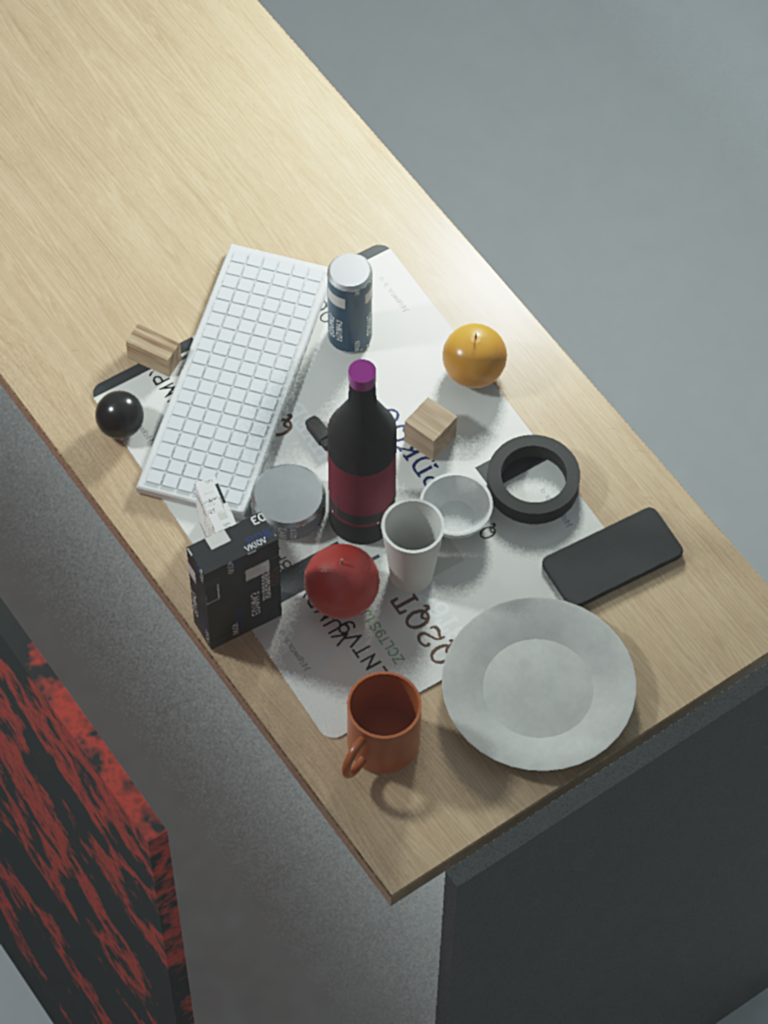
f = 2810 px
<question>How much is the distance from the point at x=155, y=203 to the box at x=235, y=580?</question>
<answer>Straight line: 0.63m.</answer>
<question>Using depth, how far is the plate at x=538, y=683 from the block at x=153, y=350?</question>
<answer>Approximately 0.61m.</answer>
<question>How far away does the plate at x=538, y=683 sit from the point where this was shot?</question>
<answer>The plate at x=538, y=683 sits about 3.10m away.</answer>
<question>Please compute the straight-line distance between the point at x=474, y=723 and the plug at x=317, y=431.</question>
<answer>Around 0.41m, point to point.</answer>
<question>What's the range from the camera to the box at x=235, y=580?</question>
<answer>3.02m, roughly.</answer>
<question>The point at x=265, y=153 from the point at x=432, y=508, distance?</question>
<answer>roughly 0.62m</answer>
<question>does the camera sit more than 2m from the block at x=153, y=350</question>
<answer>yep</answer>
